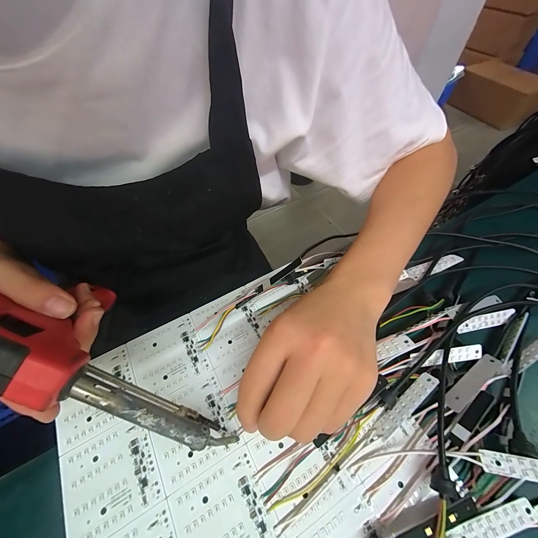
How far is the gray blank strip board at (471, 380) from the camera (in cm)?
19.0
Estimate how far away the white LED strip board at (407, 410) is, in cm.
18.0
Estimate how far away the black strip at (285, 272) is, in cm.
20.0
